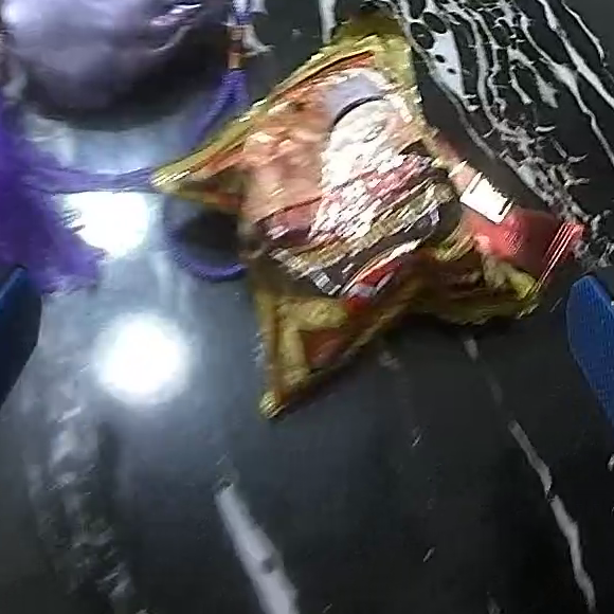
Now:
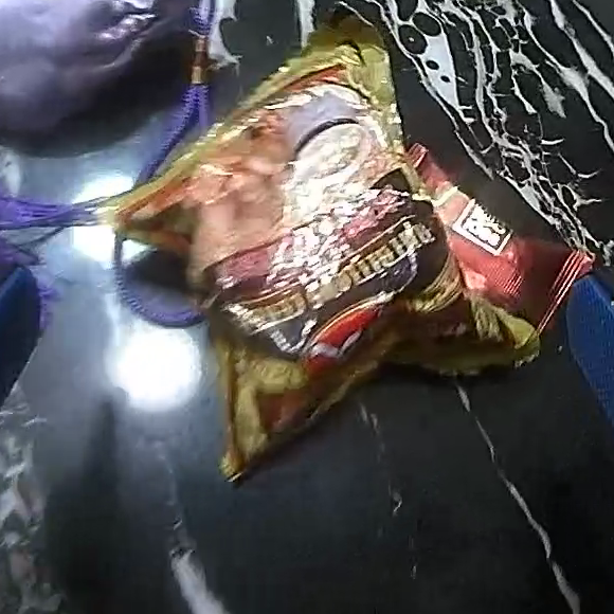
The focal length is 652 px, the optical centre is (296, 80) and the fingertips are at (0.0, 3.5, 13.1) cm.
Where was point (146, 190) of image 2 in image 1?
[197, 157]
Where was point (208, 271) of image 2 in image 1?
[259, 224]
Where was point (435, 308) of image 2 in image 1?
[452, 257]
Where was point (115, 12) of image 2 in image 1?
[166, 2]
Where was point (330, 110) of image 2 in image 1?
[362, 89]
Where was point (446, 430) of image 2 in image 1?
[459, 373]
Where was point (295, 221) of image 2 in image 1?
[333, 182]
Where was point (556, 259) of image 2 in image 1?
[550, 227]
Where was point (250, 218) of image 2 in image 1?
[296, 179]
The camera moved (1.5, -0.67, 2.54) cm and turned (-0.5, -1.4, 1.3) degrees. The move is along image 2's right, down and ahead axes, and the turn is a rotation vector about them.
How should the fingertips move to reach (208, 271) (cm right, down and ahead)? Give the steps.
Same point in image 1: (259, 224)
Lens distortion: small
Without the rotation = (259, 224) rotated by (0.5, 1.4, -1.3) degrees = (278, 219)
Shift in x = 278 − 208 = 70 px
Pixels from centre = 278 − 296 = -18 px
Depth = (focal length × move right − pixels from centre × move ahead) ÷ shift = (652 × 1.5 − (-18) × 2.54) ÷ 70 = (978 − (-45.72)) ÷ 70 = 1023.72 ÷ 70 = 14.6 cm
Right of the camera ≈ -2.1 cm
Down from the camera ≈ 4.4 cm
Offset = (right, down, depth) − fingertips = (-2.1, 4.4, 14.6) − (0.0, 3.5, 13.1) = (-2.1, 0.9, 1.5) cm
Would closing now pinch that exact spot? maybe
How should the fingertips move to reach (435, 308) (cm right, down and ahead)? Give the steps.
Same point in image 1: (452, 257)
Lens distortion: noticeable, but triangulation still works here
Without the rotation = (452, 257) rotated by (0.5, 1.4, -1.3) degrees = (473, 248)
Shift in y = 248 − 308 = -60 px
Pixels from centre = 248 − 80 = 168 px
Depth = (focal length × move down − pixels from centre × move ahead) ÷ shift = (652 × (-0.67) − 168 × 2.54) ÷ (-60) = (-436.84 − 426.72) ÷ (-60) = -863.56 ÷ (-60) = 14.4 cm
Right of the camera ≈ 3.3 cm
Down from the camera ≈ 5.3 cm
Offset = (right, down, depth) − fingertips = (3.3, 5.3, 14.4) − (0.0, 3.5, 13.1) = (3.3, 1.8, 1.3) cm
Would closing now pinch that exact spot? no
